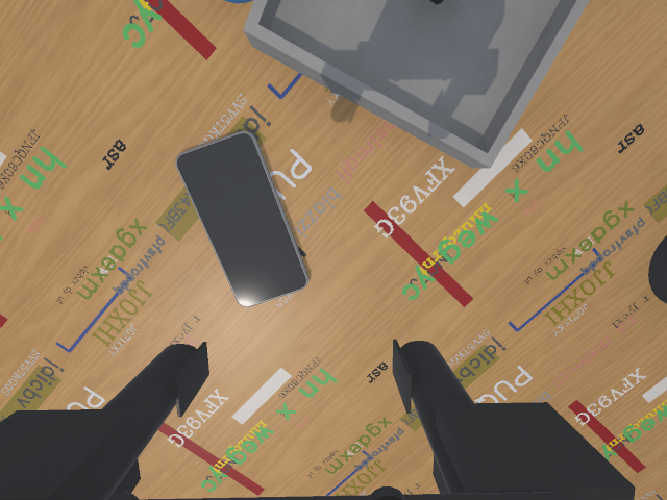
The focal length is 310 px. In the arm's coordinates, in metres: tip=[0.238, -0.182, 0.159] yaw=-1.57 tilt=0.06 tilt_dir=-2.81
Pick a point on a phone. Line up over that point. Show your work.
Phone: pixel (243, 218)
Where the gripper would land: (314, 239)
Offset right in the image ≈ -0.059 m
Offset up in the image ≈ 0.022 m
Image right, in the arm's axes = (cos(yaw), sin(yaw)) = (cos(-1.57), sin(-1.57)) = (0.001, -1.000)
Image up, in the arm's axes = (-sin(yaw), cos(yaw)) = (1.000, 0.001)
Move = offset right × image right + offset up × image up = -0.059 × (0.001, -1.000) + 0.022 × (1.000, 0.001) = (0.022, 0.059) m
Goal = tip + move = (0.238, -0.182) + (0.022, 0.059) = (0.260, -0.123) m
Distance to move = √(0.022² + 0.059²) = 0.063 m
Already lined up (within 0.02 m)? 0.063 ≥ 0.02, so no
